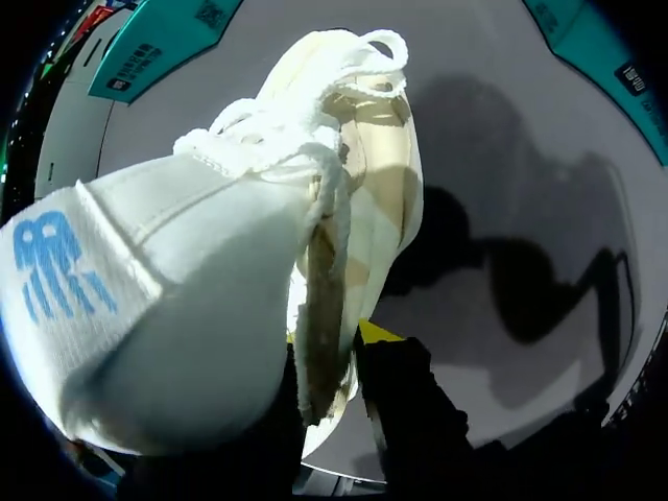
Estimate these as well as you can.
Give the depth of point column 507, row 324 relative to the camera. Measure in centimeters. About 12.7 centimeters.
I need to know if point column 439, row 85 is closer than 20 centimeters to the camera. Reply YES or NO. YES.
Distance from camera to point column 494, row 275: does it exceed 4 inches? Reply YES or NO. YES.
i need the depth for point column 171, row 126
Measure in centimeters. About 20.6 centimeters.
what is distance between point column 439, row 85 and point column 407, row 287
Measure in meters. About 0.153 meters.
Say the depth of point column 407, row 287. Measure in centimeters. About 14.8 centimeters.
